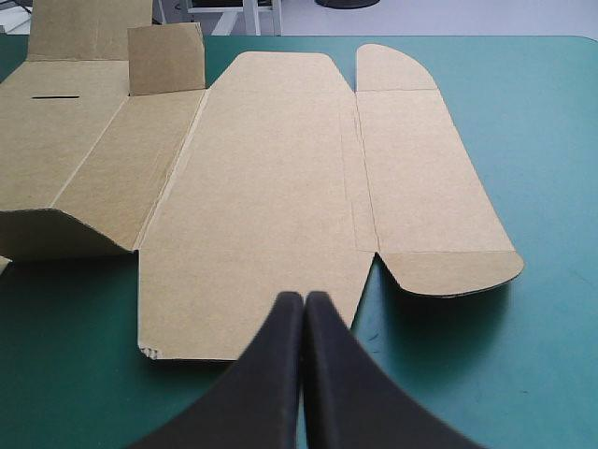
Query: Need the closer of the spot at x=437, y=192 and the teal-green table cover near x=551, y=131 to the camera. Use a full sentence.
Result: Checking the spot at x=437, y=192 against the teal-green table cover near x=551, y=131, the one with less depth is the spot at x=437, y=192.
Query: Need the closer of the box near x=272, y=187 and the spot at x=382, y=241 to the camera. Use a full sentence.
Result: Checking the box near x=272, y=187 against the spot at x=382, y=241, the one with less depth is the spot at x=382, y=241.
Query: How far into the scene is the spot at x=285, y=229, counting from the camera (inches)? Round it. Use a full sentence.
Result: The distance from the camera to the spot at x=285, y=229 is 15 inches.
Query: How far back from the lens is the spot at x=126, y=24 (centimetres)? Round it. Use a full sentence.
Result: In this image, the depth of the spot at x=126, y=24 is roughly 63 centimetres.
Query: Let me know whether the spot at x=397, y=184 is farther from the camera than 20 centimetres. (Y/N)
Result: Y
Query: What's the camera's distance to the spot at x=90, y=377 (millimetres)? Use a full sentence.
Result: The estimated depth of the spot at x=90, y=377 from the camera is 282 millimetres.
